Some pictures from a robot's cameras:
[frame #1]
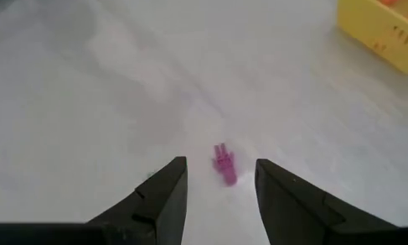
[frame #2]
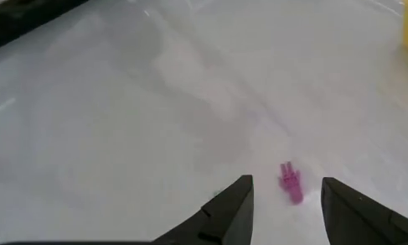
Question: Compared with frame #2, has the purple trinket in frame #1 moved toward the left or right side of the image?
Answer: left

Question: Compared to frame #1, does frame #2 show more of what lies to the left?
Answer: yes

